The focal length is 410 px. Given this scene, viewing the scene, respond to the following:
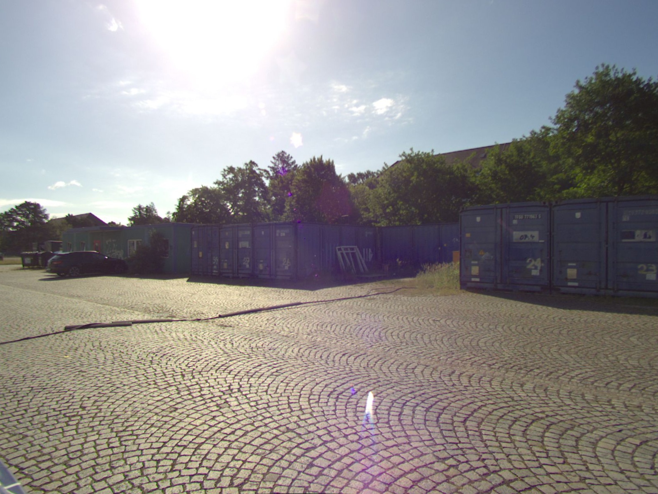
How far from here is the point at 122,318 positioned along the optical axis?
9472 mm

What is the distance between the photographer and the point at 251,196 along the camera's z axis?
53145 mm

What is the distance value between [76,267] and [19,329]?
17342 mm

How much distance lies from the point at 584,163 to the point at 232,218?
4144 centimetres

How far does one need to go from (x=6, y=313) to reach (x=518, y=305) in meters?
12.6

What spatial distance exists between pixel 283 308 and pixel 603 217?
8.60 meters

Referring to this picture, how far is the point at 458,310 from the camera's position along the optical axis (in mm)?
9679

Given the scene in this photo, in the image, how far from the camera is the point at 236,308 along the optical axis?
10605 mm

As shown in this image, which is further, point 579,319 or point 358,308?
point 358,308

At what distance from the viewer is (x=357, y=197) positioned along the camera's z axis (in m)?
61.8

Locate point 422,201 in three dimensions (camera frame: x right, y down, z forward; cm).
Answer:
(753, -354, 3384)

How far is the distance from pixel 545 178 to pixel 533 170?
1.11 meters

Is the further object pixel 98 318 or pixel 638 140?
pixel 638 140

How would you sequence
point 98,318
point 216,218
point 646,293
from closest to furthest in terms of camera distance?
1. point 98,318
2. point 646,293
3. point 216,218

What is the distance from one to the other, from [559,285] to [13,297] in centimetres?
1770

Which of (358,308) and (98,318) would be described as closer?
(98,318)

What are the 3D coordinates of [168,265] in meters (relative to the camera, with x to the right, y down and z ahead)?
(-9.54, 1.07, 23.85)

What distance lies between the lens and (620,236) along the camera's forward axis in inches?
429

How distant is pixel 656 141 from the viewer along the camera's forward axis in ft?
87.2

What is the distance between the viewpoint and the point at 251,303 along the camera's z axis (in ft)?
37.9

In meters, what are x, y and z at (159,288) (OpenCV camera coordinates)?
(-6.80, 1.63, 16.05)

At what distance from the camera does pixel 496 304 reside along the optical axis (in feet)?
34.6

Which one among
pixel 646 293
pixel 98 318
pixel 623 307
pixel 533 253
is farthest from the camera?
pixel 533 253
